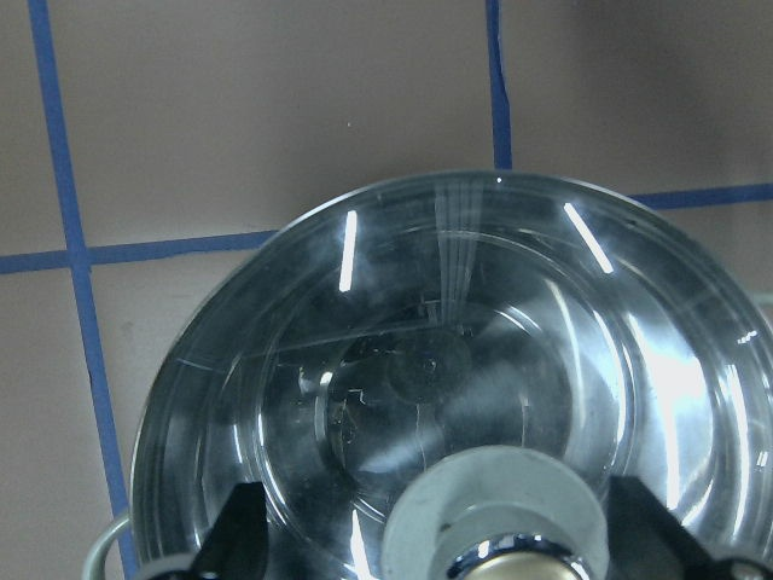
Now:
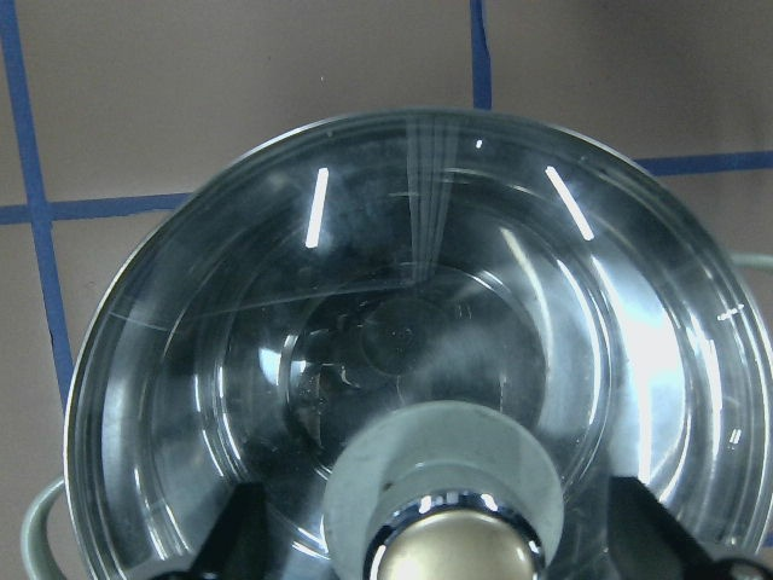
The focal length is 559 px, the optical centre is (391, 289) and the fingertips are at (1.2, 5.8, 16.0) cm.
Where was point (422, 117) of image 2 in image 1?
[449, 180]
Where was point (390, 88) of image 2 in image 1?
[414, 133]
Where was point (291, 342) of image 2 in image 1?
[327, 379]
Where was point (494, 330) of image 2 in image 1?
[521, 361]
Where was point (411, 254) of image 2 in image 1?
[440, 293]
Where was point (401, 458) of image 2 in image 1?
[457, 501]
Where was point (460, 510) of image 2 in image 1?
[518, 552]
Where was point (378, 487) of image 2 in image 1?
[436, 528]
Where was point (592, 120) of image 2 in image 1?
[605, 157]
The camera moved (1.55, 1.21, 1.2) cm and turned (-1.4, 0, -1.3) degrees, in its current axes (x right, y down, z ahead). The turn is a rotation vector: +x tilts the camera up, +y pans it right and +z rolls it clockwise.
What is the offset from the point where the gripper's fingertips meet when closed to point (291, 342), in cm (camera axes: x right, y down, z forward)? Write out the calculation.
In image 1: (327, 379)
Lens distortion: small
Corrected for the turn = (327, 379) rotated by (1.4, 0, 1.3) degrees = (325, 364)
Shift in x = 325 − 291 = 34 px
Pixels from centre = 325 − 391 = -66 px
Depth = (focal length × move right − pixels from centre × move ahead) / shift = (559 × 1.55 − (-66) × 1.2) / 34 = (866.45 − (-79.2)) / 34 = 945.65 / 34 = 27.8 cm
Right of the camera = (x − centre x) × depth / focal length = (291 − 391) × 27.8 / 559 = -5.0 cm
Down from the camera = (y − centre y) × depth / focal length = (342 − 289) × 27.8 / 559 = 2.6 cm
From the fingertips = (right, down, depth) − fingertips = (-5.0, 2.6, 27.8) − (1.2, 5.8, 16.0) = (-6.2, -3.2, 11.8) cm
Between the fingers? no
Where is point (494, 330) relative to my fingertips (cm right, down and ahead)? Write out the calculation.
In image 1: (521, 361)
Lens distortion: small
Corrected for the turn = (521, 361) rotated by (1.4, 0, 1.3) degrees = (519, 350)
Shift in x = 519 − 494 = 25 px
Pixels from centre = 519 − 391 = 128 px
Depth = (focal length × move right − pixels from centre × move ahead) / shift = (559 × 1.55 − 128 × 1.2) / 25 = (866.45 − 153.6) / 25 = 712.85 / 25 = 28.5 cm
Right of the camera = (x − centre x) × depth / focal length = (494 − 391) × 28.5 / 559 = 5.3 cm
Down from the camera = (y − centre y) × depth / focal length = (330 − 289) × 28.5 / 559 = 2.1 cm
From the fingertips = (right, down, depth) − fingertips = (5.3, 2.1, 28.5) − (1.2, 5.8, 16.0) = (4.1, -3.7, 12.5) cm
Between the fingers? no
